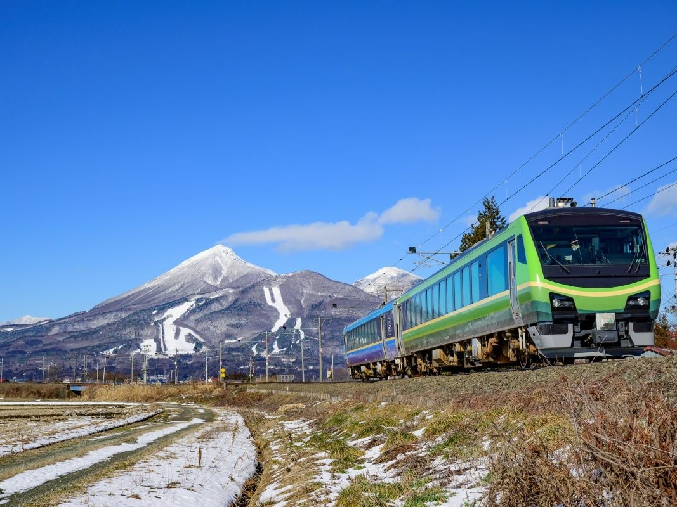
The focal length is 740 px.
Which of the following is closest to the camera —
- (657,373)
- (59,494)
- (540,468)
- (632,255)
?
(540,468)

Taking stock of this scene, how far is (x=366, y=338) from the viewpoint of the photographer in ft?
152

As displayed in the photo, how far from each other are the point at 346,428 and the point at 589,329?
6.53 metres

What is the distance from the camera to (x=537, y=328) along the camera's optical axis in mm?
17671

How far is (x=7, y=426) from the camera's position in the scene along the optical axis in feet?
106

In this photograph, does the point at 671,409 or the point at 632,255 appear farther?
the point at 632,255

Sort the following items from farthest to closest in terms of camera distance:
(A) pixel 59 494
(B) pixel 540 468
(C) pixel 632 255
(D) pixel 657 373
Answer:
(C) pixel 632 255 > (A) pixel 59 494 > (D) pixel 657 373 > (B) pixel 540 468

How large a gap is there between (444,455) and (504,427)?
141cm

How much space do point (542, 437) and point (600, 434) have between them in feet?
8.34

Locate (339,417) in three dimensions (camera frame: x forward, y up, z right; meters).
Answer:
(22.28, -4.96, 0.02)

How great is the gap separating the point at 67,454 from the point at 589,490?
17.6 m

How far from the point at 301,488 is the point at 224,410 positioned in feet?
138

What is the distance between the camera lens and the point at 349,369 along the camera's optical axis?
56.7 metres

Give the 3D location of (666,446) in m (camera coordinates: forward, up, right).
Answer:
(5.16, -1.35, 2.28)

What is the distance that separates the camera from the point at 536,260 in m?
17.9

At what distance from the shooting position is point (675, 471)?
5030mm

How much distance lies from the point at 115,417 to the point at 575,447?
40380 millimetres

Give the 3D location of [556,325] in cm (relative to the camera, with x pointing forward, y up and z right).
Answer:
(1738, -169, 511)

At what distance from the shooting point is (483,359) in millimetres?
22450

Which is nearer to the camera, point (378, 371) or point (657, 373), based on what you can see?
point (657, 373)

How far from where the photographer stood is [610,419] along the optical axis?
5.50 meters

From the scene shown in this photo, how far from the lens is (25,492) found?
13.1 meters

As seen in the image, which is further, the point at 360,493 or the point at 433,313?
the point at 433,313
